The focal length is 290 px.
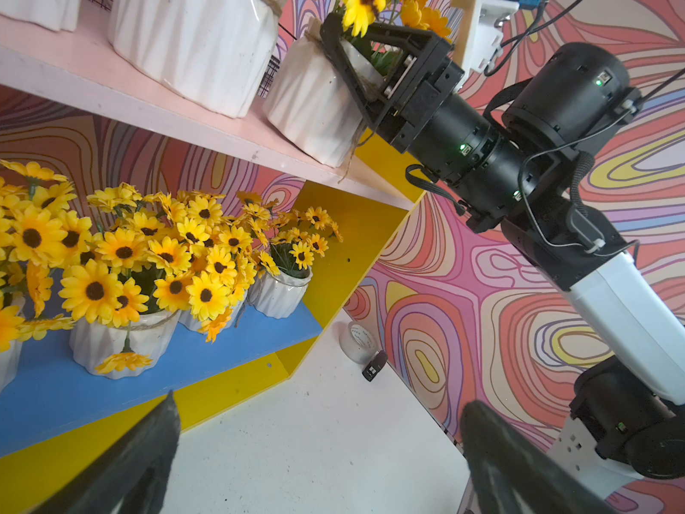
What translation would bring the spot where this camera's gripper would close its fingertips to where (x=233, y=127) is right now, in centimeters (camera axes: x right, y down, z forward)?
(-6.2, -12.7, 8.2)

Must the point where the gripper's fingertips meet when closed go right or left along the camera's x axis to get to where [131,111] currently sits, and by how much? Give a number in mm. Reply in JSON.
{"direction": "left", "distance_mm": 89}

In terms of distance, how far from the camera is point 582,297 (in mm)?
289

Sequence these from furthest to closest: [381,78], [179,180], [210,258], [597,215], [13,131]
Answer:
[179,180] > [13,131] > [597,215] > [210,258] > [381,78]

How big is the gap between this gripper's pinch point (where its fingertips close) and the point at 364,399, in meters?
0.62

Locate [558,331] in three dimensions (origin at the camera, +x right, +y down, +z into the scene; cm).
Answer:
(47.5, 15.4, 68.6)

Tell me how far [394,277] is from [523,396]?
40.5 cm

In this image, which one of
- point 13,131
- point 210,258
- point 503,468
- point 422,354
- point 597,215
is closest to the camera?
point 503,468

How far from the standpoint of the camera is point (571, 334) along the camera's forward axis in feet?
2.21

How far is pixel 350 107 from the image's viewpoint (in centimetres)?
24.0

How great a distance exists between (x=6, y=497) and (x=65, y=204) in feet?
0.96

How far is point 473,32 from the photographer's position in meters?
0.22

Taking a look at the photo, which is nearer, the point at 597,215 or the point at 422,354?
the point at 597,215

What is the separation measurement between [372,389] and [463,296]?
1.077 feet

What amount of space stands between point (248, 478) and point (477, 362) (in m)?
0.61

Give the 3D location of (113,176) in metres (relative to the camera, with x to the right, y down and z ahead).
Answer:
(-0.416, -0.137, 0.483)

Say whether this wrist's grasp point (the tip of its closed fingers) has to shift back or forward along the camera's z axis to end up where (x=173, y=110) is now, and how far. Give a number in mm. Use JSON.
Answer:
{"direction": "forward", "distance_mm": 42}

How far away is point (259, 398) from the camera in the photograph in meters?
0.51

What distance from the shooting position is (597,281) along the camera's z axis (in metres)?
0.28

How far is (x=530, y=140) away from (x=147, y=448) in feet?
0.99

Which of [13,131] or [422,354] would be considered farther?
[422,354]

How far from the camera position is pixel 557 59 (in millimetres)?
236

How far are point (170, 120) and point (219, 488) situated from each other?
433 mm

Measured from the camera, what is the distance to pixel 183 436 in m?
0.39

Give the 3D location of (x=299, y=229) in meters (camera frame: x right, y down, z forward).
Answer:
(-0.073, -0.043, 0.464)

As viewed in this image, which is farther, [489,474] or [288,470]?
[288,470]

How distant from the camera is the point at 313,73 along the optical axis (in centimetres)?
21.5
